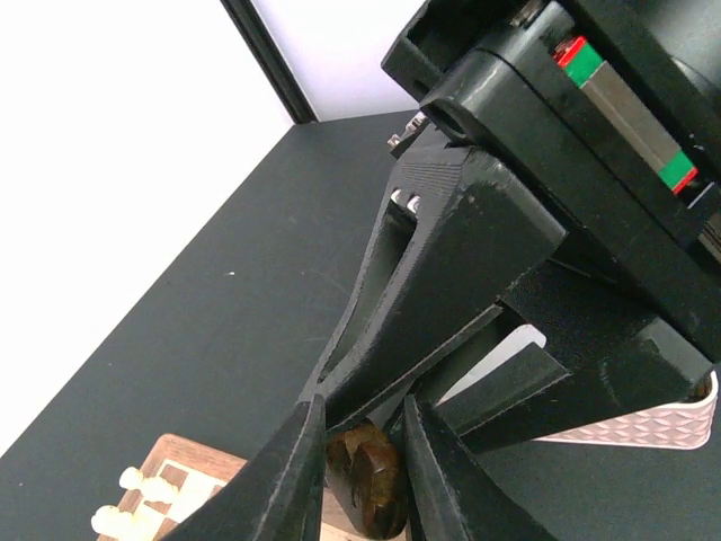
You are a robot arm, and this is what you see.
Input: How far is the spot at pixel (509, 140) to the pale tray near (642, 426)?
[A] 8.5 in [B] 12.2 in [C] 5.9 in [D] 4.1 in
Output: A
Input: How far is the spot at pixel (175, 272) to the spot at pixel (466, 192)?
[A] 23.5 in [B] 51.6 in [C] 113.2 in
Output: A
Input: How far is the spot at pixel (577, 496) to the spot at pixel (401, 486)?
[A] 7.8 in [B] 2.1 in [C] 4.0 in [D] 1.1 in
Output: A
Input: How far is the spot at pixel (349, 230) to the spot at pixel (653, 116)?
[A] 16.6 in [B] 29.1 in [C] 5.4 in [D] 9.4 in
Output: A
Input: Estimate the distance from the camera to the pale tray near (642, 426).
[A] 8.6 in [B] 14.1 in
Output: A
